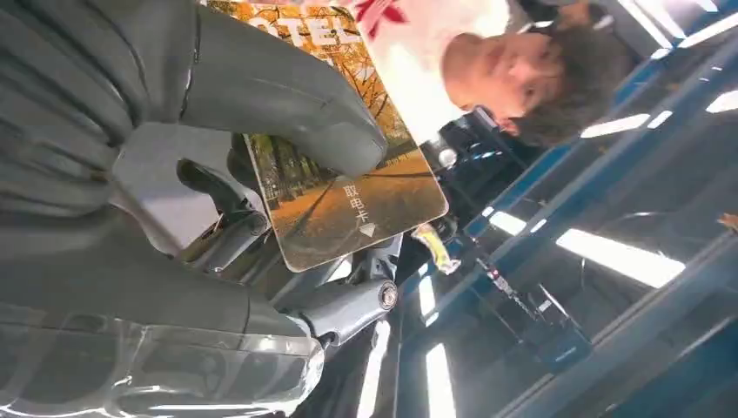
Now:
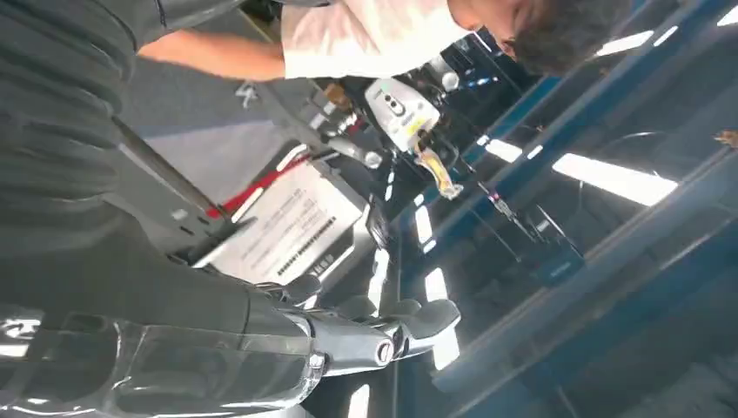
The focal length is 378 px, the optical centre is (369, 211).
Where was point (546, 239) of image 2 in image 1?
[548, 319]
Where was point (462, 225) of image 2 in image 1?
[465, 298]
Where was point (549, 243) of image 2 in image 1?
[552, 324]
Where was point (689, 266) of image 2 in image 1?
[707, 358]
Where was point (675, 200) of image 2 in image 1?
[684, 283]
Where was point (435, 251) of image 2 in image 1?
[437, 325]
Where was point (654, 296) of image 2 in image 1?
[672, 390]
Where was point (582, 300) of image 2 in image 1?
[592, 390]
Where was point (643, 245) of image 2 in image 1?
[654, 330]
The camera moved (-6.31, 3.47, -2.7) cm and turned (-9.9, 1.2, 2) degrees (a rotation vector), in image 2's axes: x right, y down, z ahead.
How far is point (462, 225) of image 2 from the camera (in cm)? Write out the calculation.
Same point in image 1: (465, 298)
Lens distortion: small
Without the rotation = (465, 298) rotated by (9.9, -1.2, -2) degrees = (456, 228)
Disparity in x = 456 - 462 = -6 px, too small to triangulate
Depth ~ 429.1 cm
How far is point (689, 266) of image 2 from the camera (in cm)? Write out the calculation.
Same point in image 1: (707, 358)
Lens distortion: small
Without the rotation = (707, 358) rotated by (9.9, -1.2, -2) degrees = (681, 274)
Disparity in x = 681 - 689 = -8 px, too small to triangulate
Depth ~ 177.3 cm
